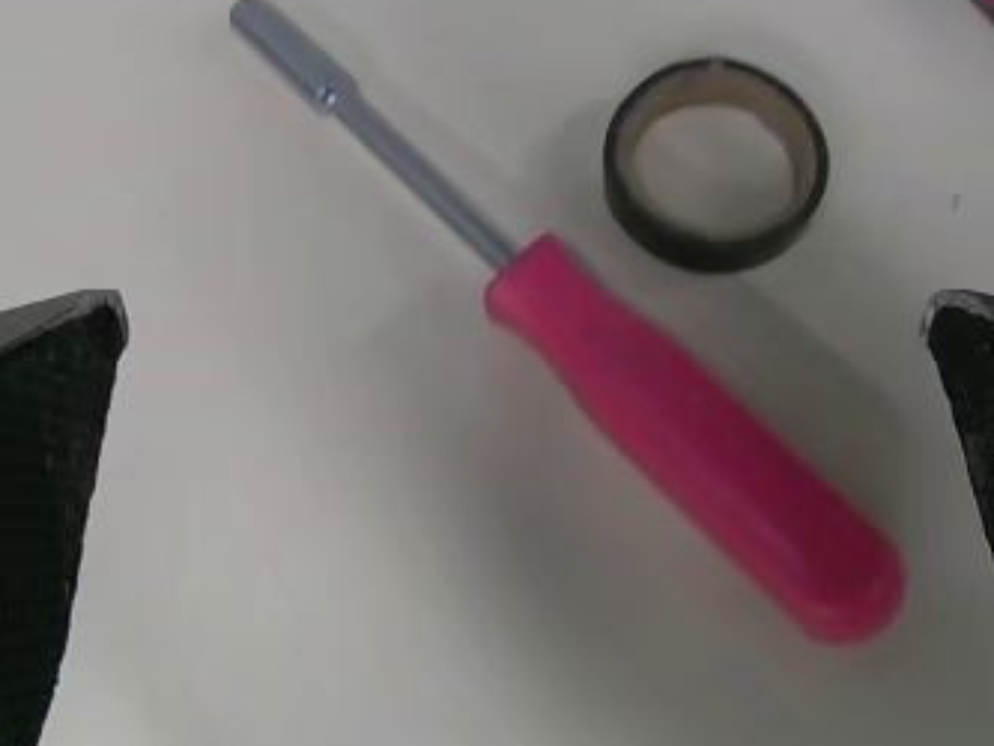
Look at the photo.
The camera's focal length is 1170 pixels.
[request] Before I do anything, I need to know how wide the black tape roll at 702,79 is.
(1) 2.5 centimetres
(2) 4.1 centimetres
(3) 0.9 centimetres
(4) 1.5 centimetres
[reply] 2
[request] Out of the black tape roll at 702,79 and the pink-handled screwdriver at 655,404, which is closer in?
(1) the black tape roll
(2) the pink-handled screwdriver
[reply] 2
[request] How far would I have to move to get from the black tape roll at 702,79 to the pink-handled screwdriver at 655,404 in a straight line?
(1) 5.0 centimetres
(2) 7.2 centimetres
[reply] 2
